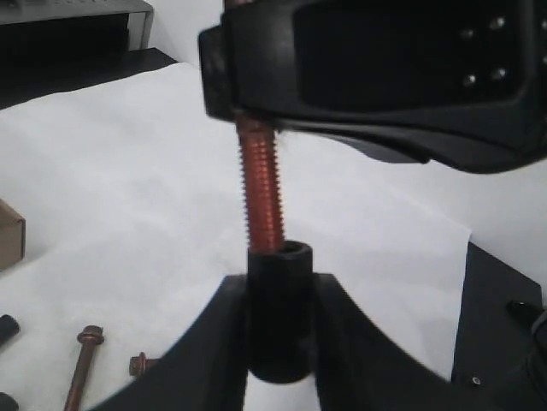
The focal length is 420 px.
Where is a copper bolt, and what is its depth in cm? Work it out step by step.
Pixel: (260, 185)
Endpoints: (253, 118), (268, 253)
Size in pixels = √((268 - 253)² + (253 - 118)²) = 136 px
Actual size ≈ 3.4 cm
Distance = focal length × actual size / size in pixels = 420 × 3.4 / 136 = 10.5 cm
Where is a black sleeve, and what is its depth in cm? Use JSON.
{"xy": [278, 286], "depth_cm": 10.3}
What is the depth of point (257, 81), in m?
0.096
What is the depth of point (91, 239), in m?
0.406
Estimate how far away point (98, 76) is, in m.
0.637
